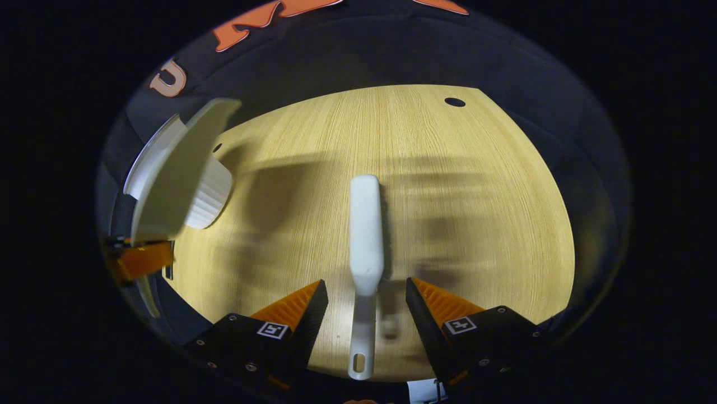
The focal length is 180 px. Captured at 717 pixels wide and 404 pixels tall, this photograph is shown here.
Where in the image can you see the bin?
[210,193]

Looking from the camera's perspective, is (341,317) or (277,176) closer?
(341,317)

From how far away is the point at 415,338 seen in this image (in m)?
0.112

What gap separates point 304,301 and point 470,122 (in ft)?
1.039

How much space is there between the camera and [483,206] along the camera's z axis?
152 mm

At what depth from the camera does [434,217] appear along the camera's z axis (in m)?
0.164

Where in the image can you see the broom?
(365, 235)

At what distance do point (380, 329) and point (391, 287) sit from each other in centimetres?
4.9

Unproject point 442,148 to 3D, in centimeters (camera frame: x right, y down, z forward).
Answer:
(10.4, -8.2, 19.7)

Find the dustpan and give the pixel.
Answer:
[179, 168]

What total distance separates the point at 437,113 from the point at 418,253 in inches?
9.51

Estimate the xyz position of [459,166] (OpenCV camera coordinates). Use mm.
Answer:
(116, -53, 180)

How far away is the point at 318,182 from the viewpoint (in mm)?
220

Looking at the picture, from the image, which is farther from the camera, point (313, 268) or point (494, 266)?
point (313, 268)

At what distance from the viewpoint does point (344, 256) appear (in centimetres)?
17.0

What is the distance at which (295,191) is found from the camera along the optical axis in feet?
0.733

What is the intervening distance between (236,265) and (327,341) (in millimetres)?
166

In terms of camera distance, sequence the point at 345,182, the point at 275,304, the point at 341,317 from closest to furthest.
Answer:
the point at 275,304 < the point at 341,317 < the point at 345,182

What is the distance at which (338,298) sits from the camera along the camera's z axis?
150 mm

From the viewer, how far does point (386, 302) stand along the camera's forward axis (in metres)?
0.138
